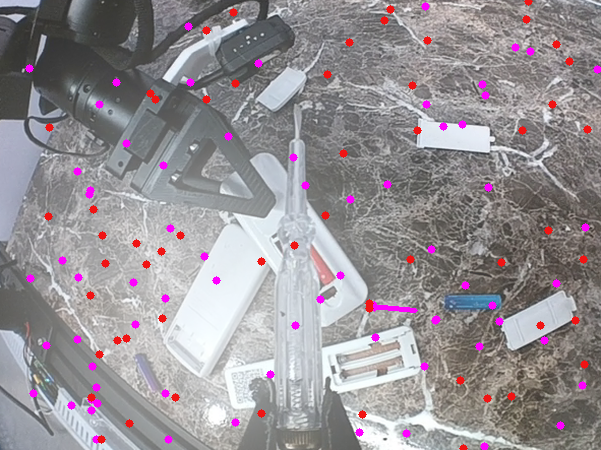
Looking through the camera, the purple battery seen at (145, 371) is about 297 millimeters away.
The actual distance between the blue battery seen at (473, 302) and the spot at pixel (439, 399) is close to 75 millimeters.
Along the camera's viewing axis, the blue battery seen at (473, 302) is 220 millimeters out.
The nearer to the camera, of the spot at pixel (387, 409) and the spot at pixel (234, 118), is the spot at pixel (387, 409).
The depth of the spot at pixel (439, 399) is 216 millimeters.
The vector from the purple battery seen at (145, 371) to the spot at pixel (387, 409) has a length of 227 millimeters.
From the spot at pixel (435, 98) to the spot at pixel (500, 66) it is 76 millimeters.
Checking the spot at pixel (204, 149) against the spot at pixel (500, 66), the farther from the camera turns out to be the spot at pixel (500, 66).
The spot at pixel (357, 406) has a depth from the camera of 235 millimeters.
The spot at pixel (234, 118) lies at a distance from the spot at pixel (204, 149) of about 146 millimeters.
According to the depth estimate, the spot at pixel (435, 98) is 278 millimeters from the camera.
